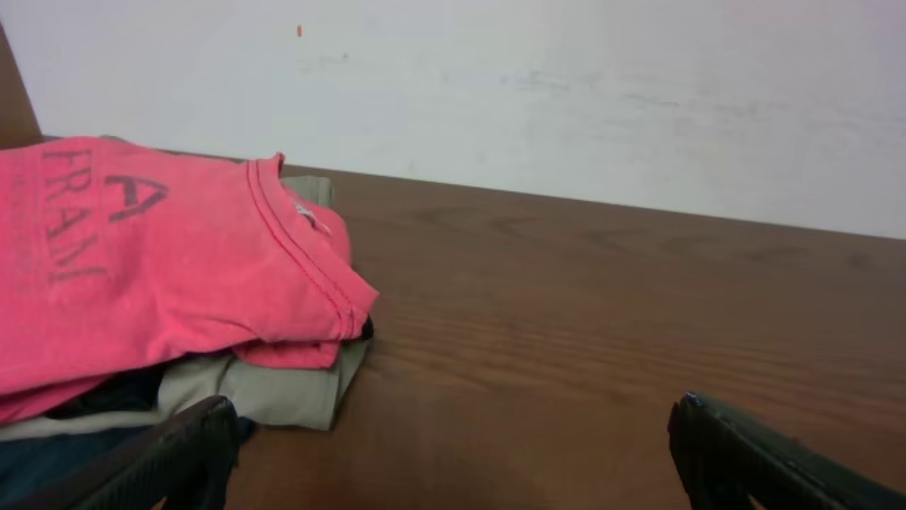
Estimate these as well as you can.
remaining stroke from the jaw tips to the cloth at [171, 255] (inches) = 5.6
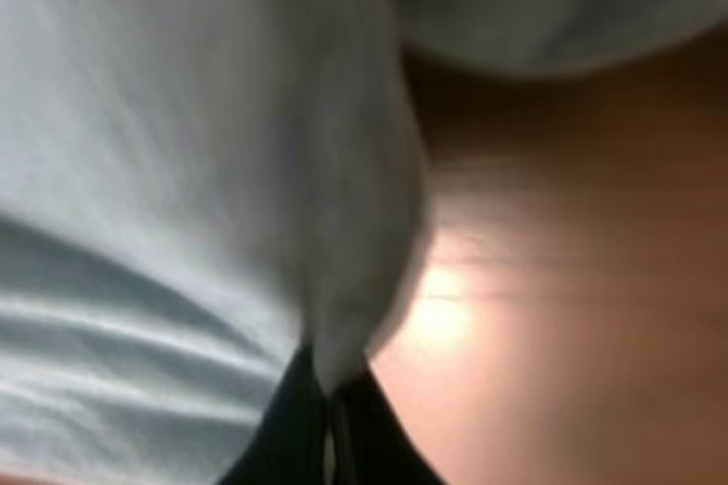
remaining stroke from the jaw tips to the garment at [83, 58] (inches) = 1.8
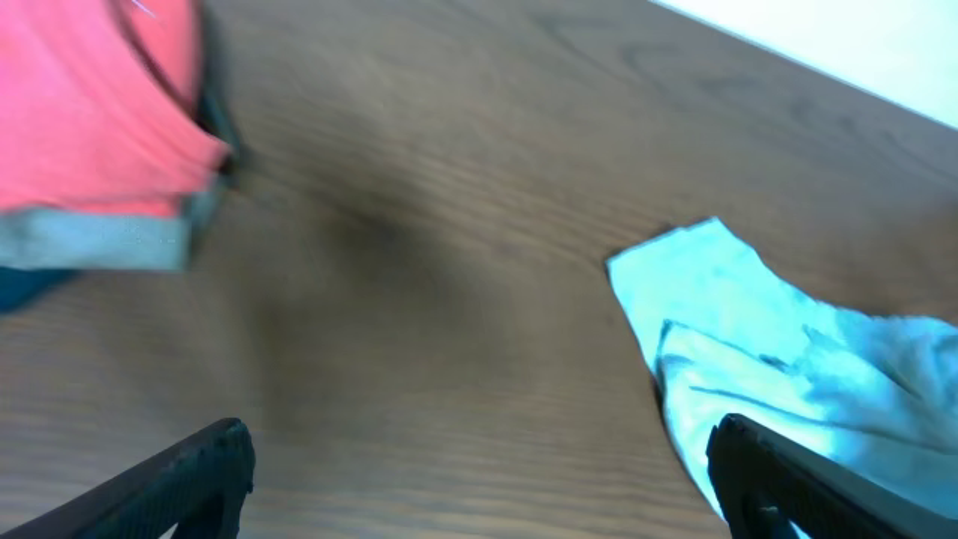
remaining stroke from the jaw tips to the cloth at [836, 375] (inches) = 10.3
